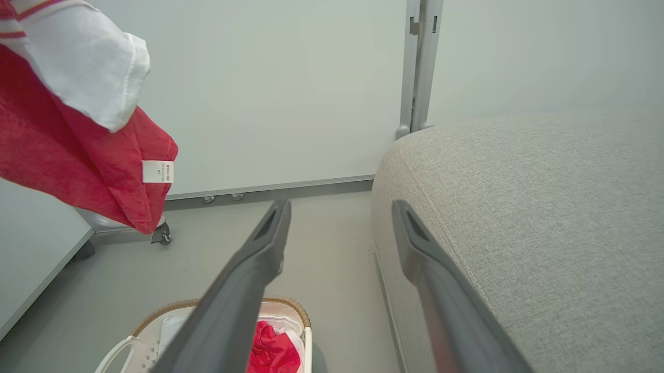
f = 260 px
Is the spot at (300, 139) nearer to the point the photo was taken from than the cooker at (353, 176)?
I don't see any cooker in this image.
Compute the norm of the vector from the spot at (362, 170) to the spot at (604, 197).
about 615 millimetres
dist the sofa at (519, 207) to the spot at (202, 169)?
about 820 millimetres
